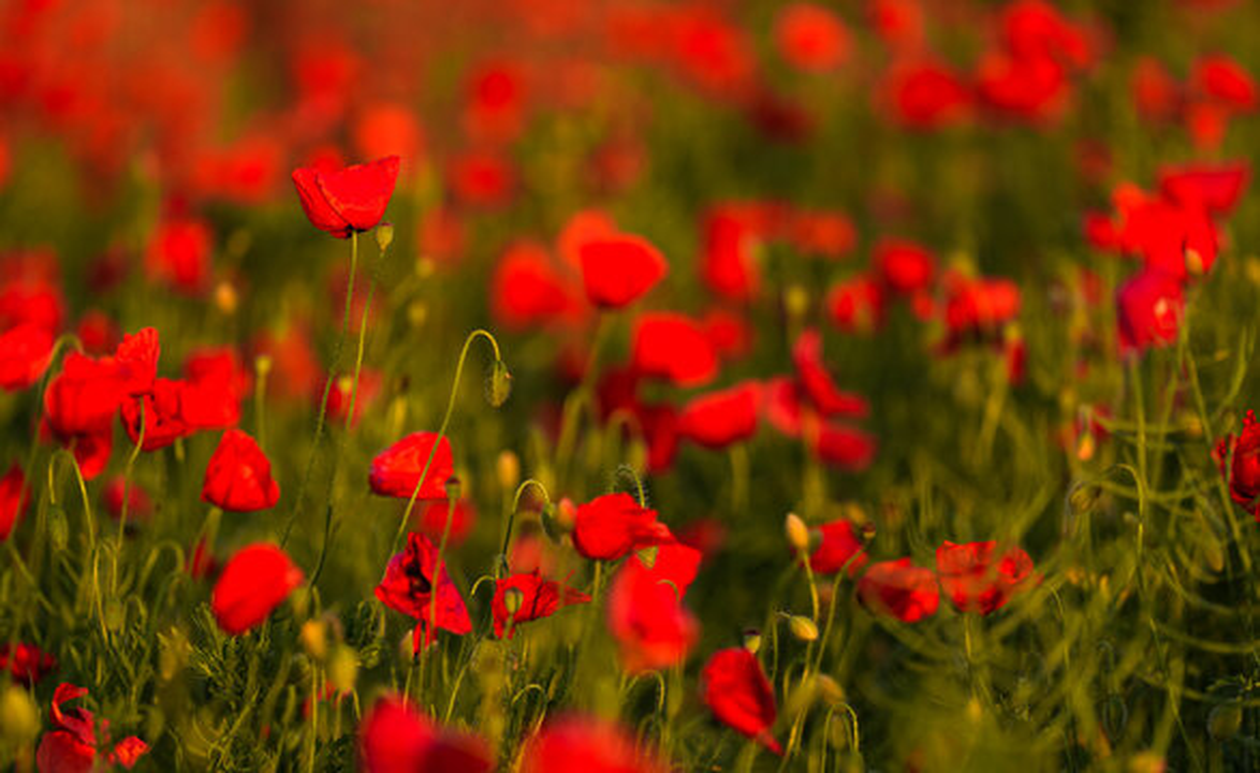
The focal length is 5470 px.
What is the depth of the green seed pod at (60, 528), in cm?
332.2
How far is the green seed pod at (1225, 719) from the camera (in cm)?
326.5
